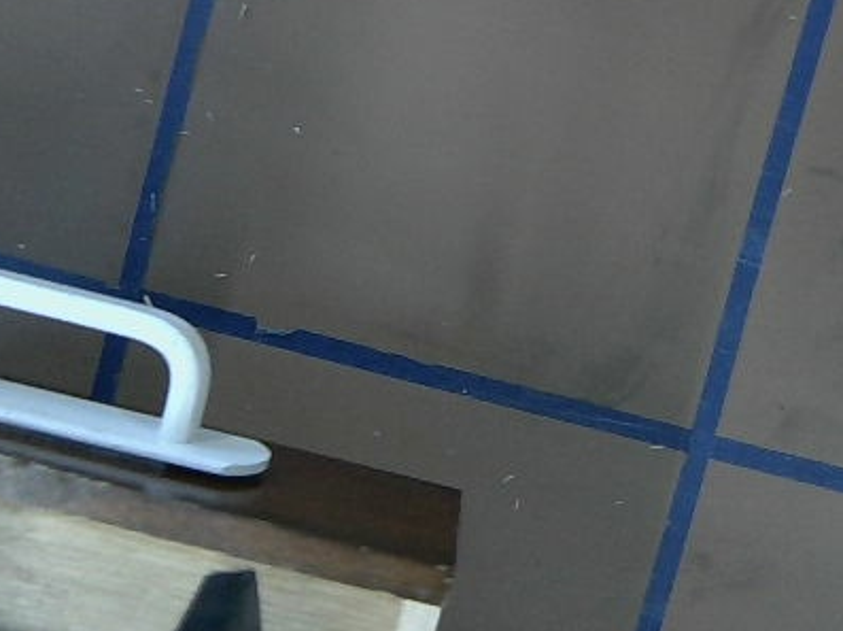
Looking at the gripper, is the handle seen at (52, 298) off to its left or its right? left
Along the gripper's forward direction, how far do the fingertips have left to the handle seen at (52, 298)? around 9.5 cm
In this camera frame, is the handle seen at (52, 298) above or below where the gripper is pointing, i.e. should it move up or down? up
